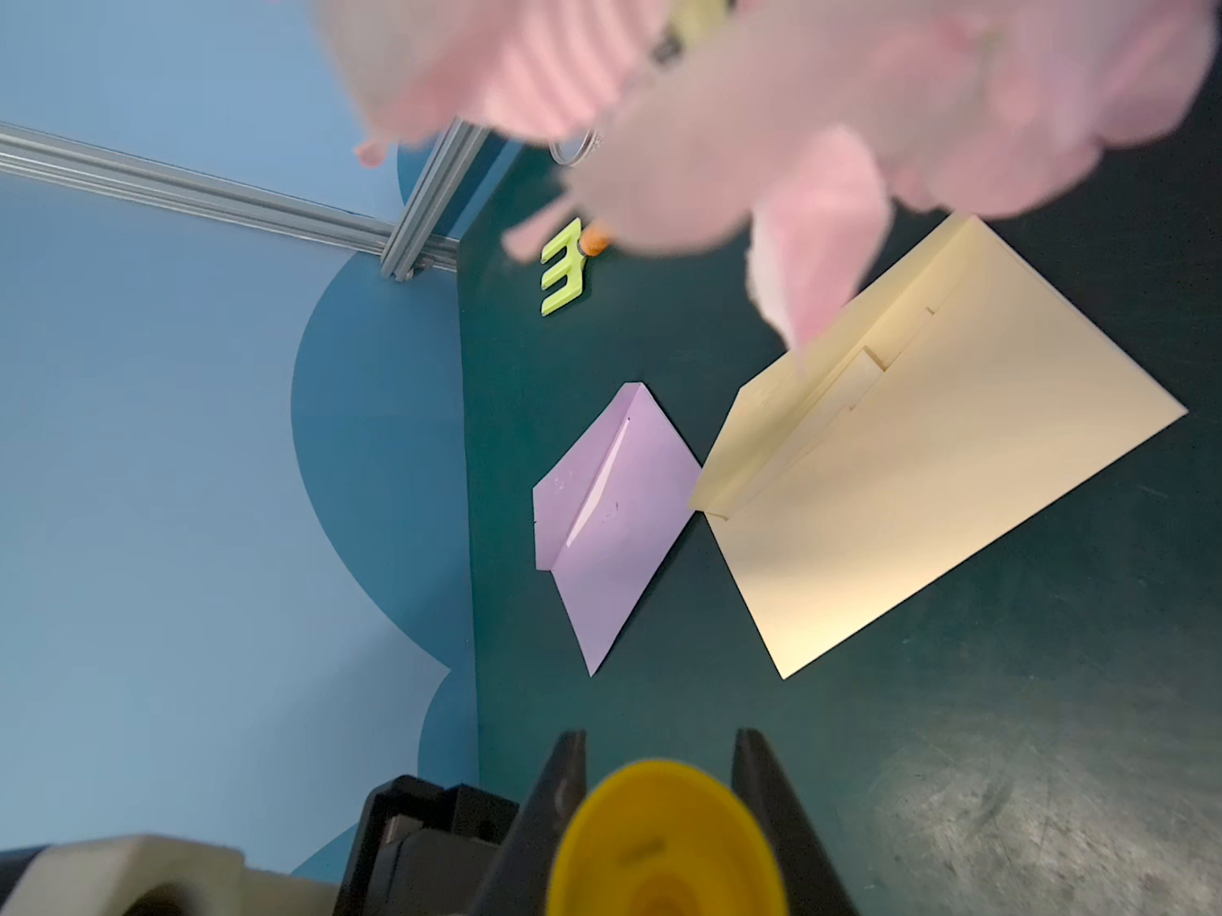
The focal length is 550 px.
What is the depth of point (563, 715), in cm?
51.0
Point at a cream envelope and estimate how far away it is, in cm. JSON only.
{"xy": [960, 400], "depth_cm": 24.8}
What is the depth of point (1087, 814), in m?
0.209
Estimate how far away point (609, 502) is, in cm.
46.3
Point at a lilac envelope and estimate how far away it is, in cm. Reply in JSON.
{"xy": [614, 495], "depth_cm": 45.8}
